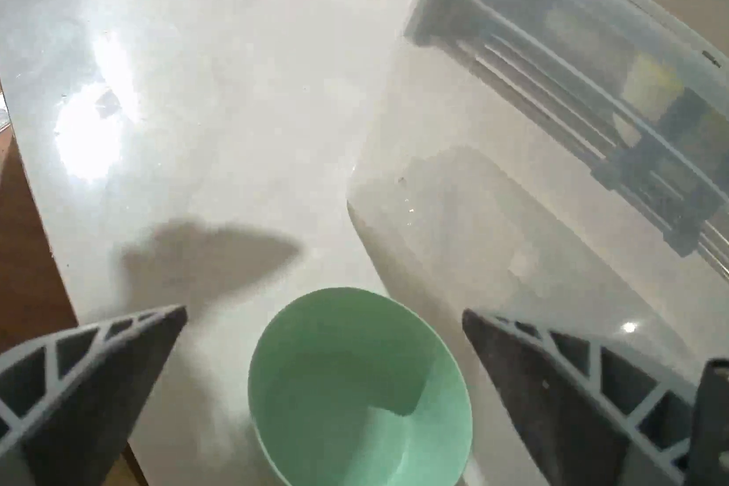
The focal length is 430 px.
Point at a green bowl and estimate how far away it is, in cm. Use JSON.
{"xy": [359, 403], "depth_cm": 24.5}
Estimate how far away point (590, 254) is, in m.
0.221
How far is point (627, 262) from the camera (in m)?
0.208
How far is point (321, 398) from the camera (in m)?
0.241
